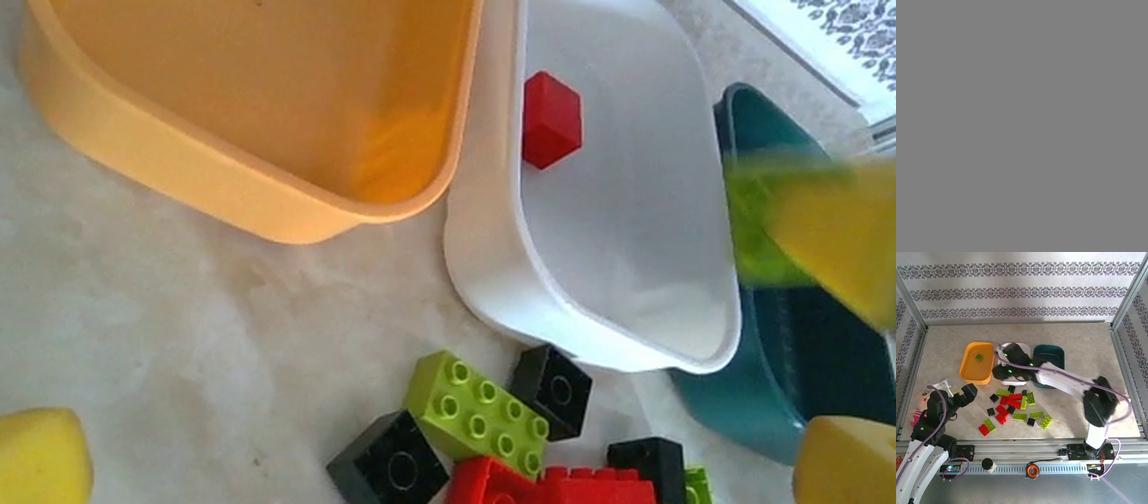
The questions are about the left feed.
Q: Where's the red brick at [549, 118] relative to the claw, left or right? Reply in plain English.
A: In this image, the red brick at [549, 118] sits on the gripper's right.
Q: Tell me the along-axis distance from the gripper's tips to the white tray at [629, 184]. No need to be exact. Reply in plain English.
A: In the gripper's forward direction, the gap from the tips to the white tray at [629, 184] measures 13 inches.
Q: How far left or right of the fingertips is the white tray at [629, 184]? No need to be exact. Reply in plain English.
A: Relative to the jaws, the side-to-side position of the white tray at [629, 184] is 5 inches to the right.
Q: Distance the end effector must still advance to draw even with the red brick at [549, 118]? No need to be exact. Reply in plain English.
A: In the gripper's forward direction, the gap from the tips to the red brick at [549, 118] measures 12 inches.
